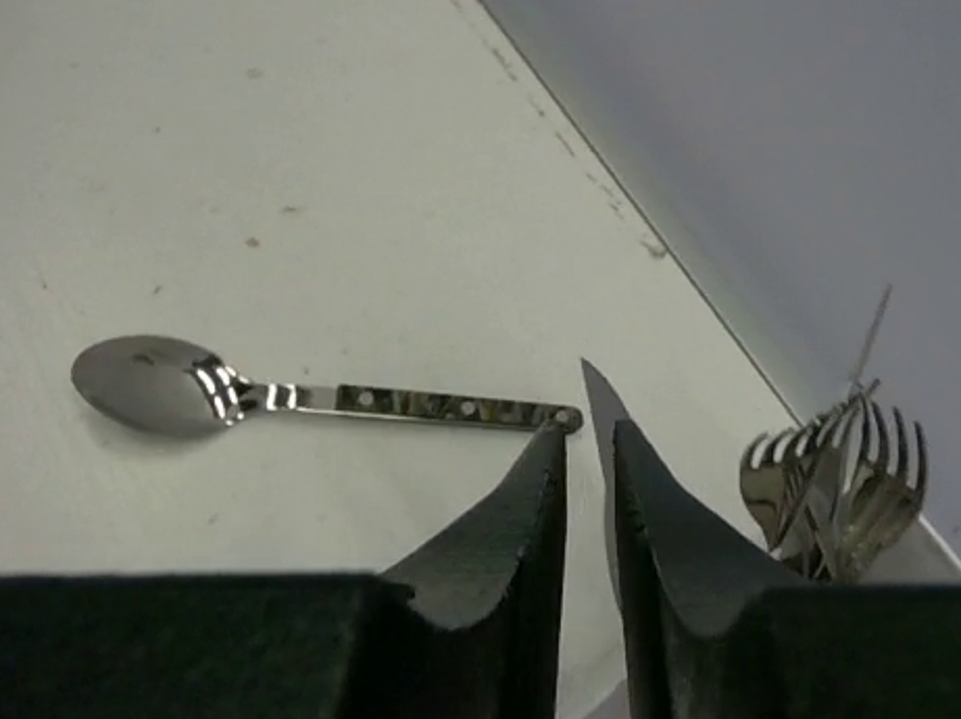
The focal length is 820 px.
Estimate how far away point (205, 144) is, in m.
0.402
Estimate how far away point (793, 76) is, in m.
0.419
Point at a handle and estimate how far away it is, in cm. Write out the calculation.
Pixel: (357, 403)
Edge pixels: (261, 393), (583, 419)
Span in the image = √((583 − 261)² + (419 − 393)²) = 323 px
Real span ≈ 14.7 cm
Depth = focal length × real span / span in the image = 820 × 14.7 / 323 = 37.3 cm
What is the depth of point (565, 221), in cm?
46.5
